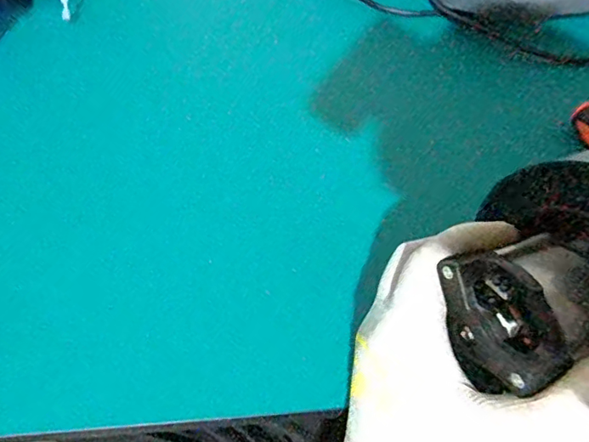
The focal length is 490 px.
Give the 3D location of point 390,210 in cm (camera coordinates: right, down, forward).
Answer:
(10.4, -1.2, 58.2)

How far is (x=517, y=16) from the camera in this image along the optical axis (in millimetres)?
495

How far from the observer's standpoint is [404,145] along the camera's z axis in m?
0.567

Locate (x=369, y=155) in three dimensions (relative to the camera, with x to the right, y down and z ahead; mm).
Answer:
(81, -76, 581)

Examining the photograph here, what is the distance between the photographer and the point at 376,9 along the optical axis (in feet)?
1.756

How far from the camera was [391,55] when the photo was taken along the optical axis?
54.3 centimetres

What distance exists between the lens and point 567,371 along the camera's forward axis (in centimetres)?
21.6

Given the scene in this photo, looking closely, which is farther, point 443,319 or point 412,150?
point 412,150

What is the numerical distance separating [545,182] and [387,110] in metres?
0.330

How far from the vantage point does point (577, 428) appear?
20.7 centimetres

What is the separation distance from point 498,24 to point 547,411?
400 millimetres

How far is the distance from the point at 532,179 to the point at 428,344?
0.095 meters

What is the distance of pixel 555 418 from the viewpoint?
21.0 centimetres

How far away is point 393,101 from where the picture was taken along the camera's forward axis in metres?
0.560

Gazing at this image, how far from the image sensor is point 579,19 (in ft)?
1.634

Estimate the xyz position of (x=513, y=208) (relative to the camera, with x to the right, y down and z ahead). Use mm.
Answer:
(106, -6, 265)

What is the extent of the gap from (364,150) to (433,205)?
9.7 centimetres

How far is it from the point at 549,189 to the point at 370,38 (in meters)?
0.348

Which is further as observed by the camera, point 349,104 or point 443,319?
point 349,104

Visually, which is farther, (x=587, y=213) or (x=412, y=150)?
(x=412, y=150)
